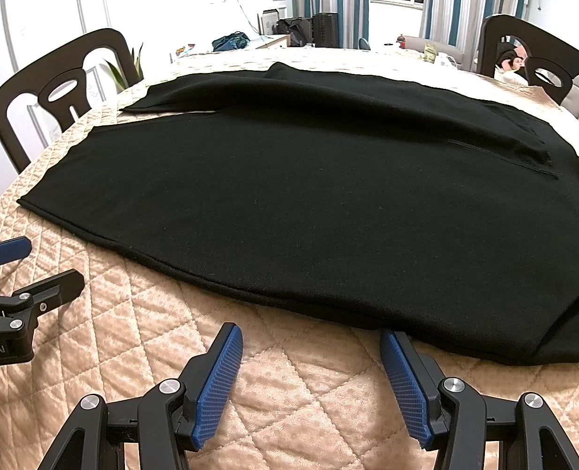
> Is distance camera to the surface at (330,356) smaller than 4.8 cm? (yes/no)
no
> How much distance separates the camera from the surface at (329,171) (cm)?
17.4 cm
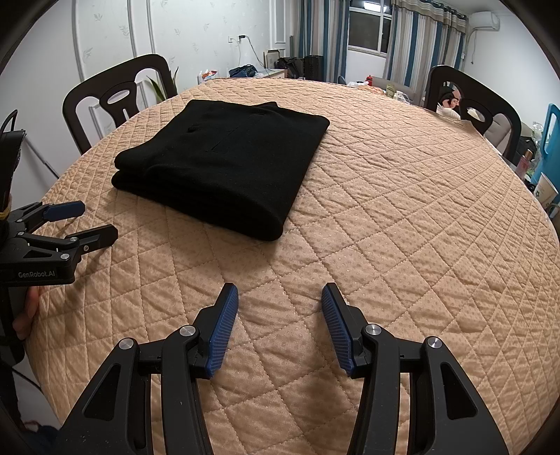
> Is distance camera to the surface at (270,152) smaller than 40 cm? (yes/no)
yes
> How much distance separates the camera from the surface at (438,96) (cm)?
38.3 cm
